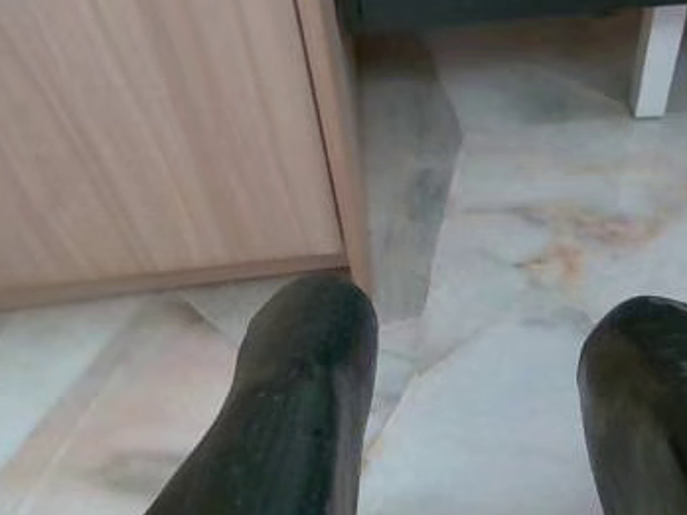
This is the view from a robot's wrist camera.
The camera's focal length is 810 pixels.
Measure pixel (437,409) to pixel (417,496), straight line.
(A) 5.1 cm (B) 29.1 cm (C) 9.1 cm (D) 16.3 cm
C
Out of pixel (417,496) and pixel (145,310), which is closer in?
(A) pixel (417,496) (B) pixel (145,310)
A
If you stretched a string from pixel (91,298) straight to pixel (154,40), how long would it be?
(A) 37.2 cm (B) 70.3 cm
A
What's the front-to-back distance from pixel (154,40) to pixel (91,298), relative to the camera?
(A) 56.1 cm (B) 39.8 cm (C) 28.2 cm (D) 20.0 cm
C
